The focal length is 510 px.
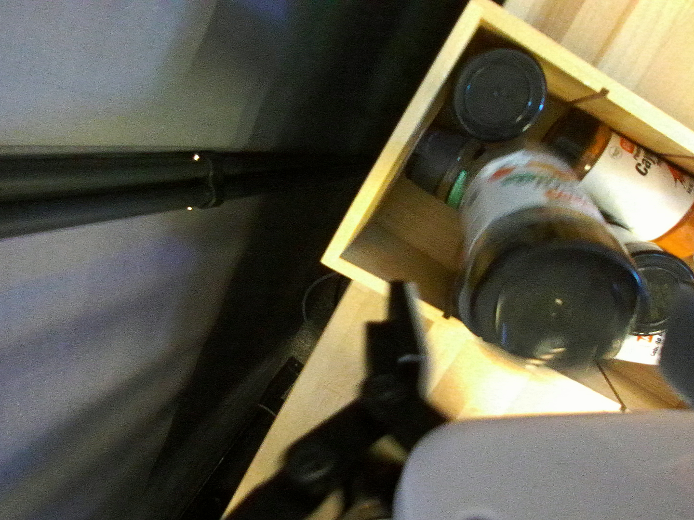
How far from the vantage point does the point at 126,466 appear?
600 millimetres

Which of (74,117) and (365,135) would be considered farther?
(365,135)

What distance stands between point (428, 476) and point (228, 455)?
1058mm

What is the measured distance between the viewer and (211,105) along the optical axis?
1.338ft

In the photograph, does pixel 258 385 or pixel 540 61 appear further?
pixel 258 385

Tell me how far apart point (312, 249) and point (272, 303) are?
13.6 cm

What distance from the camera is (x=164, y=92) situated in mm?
346

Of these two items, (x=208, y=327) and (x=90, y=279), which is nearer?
(x=90, y=279)

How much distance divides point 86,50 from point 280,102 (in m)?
0.259

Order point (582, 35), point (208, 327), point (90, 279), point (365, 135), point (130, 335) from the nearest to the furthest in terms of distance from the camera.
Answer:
point (582, 35) < point (90, 279) < point (130, 335) < point (208, 327) < point (365, 135)

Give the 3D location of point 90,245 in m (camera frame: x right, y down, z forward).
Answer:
(-0.176, -0.010, 0.342)

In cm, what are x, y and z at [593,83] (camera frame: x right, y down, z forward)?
(11.4, -8.2, 24.0)

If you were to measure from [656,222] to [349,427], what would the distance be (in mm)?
277

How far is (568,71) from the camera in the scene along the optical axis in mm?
238

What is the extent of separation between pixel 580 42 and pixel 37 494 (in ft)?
1.821

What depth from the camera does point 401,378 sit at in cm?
11.1

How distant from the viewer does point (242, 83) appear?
16.89 inches

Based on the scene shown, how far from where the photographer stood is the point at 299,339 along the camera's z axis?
3.720 feet

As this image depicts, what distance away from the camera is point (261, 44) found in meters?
0.420

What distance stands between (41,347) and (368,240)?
9.36 inches

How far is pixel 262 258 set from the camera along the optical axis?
0.704 m

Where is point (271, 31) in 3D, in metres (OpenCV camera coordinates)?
(-0.063, -0.190, 0.421)

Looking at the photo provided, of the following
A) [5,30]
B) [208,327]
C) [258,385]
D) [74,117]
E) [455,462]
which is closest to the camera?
[455,462]
